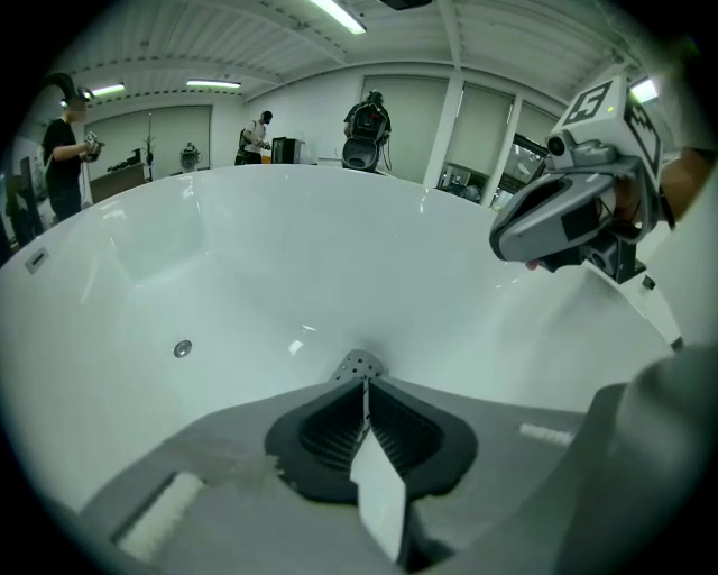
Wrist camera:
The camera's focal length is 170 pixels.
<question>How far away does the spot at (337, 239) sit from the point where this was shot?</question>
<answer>I'd say 39.9 cm.</answer>
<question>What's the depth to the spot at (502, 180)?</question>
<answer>Looks like 182.9 cm.</answer>
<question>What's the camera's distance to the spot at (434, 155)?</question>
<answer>The camera is 201.2 cm from the spot at (434, 155).</answer>
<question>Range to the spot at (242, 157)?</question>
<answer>Around 221.3 cm.</answer>
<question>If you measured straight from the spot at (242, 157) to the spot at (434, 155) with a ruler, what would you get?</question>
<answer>About 330.2 cm, straight-line.</answer>
